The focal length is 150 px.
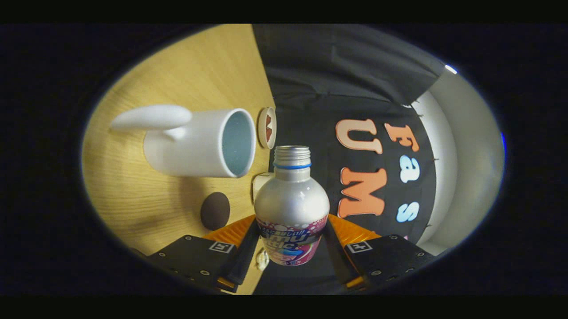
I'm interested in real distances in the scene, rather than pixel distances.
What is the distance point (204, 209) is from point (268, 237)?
0.580ft

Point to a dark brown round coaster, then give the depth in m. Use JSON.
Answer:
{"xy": [215, 211], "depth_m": 0.257}

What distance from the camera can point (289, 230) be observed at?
100 mm

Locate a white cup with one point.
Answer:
(195, 144)

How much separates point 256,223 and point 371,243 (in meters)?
0.101

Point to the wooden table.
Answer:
(177,75)

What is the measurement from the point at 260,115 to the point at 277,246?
0.470m

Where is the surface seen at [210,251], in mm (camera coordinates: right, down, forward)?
(-47, 60, 63)

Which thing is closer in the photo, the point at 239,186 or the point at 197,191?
the point at 197,191

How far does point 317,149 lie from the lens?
0.801m

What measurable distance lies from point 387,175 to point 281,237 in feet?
2.855

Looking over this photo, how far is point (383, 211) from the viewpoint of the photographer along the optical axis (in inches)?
27.93

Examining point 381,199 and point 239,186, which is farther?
point 381,199

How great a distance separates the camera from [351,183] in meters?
0.756

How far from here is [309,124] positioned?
82.3cm

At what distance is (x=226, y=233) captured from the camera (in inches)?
3.80

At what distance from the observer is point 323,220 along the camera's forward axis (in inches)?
4.34

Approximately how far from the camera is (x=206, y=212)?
225 mm

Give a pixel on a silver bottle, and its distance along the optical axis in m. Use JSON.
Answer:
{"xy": [292, 199], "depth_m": 0.101}

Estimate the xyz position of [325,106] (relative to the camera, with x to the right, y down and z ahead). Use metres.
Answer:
(0.223, -0.411, 0.806)

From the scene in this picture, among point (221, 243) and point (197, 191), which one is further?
point (197, 191)
